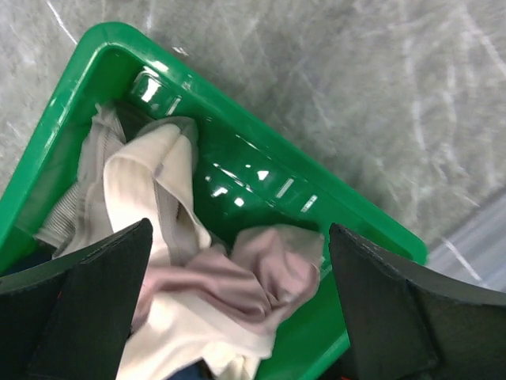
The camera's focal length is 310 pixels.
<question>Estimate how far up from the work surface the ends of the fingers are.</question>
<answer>Roughly 9.6 centimetres.</answer>
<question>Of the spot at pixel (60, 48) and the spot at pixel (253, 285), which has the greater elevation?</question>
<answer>The spot at pixel (253, 285).</answer>
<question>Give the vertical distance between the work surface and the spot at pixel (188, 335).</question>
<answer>Roughly 9.2 centimetres.</answer>
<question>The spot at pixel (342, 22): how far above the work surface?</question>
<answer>Roughly 0.0 centimetres.</answer>
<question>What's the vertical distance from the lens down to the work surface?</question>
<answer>Roughly 22.9 centimetres.</answer>
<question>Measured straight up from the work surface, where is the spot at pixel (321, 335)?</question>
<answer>Roughly 4.2 centimetres.</answer>
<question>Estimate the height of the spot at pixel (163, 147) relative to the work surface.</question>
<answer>Roughly 6.2 centimetres.</answer>
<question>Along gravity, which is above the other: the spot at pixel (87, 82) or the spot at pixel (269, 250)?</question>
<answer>The spot at pixel (87, 82).</answer>
